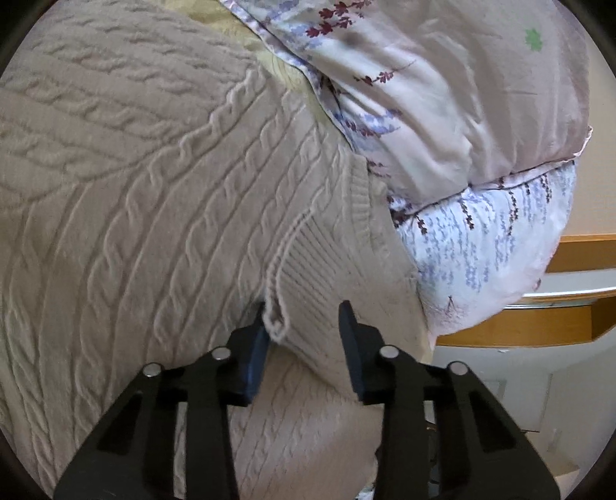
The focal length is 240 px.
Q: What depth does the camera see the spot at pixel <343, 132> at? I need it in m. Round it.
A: 0.18 m
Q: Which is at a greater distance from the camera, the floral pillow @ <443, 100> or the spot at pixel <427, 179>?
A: The spot at pixel <427, 179>
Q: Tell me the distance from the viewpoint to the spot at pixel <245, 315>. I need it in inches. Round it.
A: 4 in
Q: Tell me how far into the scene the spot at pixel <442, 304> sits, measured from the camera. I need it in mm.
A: 350 mm
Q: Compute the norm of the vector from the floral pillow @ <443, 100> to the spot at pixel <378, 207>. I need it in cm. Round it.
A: 12 cm
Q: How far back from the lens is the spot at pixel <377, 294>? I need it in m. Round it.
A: 0.23 m
